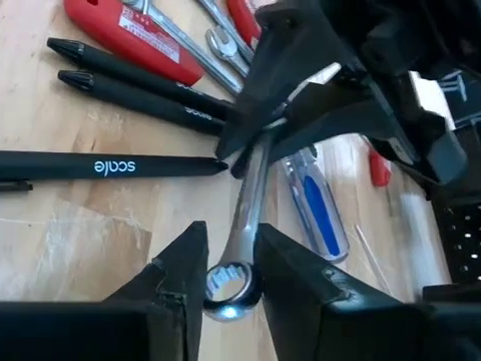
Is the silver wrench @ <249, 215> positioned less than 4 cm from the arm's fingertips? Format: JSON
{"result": true}

